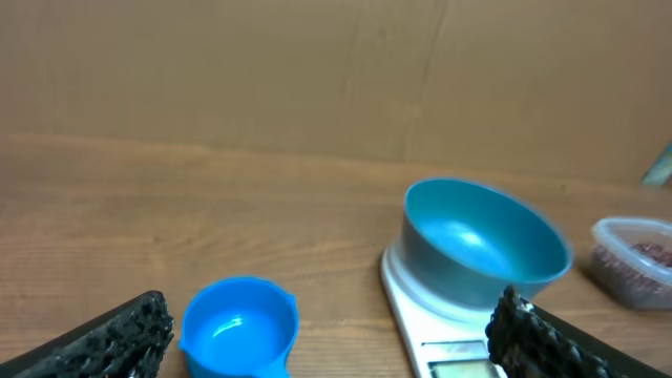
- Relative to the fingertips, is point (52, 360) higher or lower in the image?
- lower
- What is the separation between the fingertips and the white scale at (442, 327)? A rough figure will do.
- 11 inches
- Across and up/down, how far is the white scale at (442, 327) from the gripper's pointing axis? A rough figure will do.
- right: 4 inches, down: 7 inches
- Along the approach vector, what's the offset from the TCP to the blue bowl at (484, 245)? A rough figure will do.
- 11 inches
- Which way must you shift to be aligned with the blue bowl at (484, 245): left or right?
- right
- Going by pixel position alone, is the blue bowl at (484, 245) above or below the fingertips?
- above
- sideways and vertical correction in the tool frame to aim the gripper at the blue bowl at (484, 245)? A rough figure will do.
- right: 7 inches, down: 7 inches
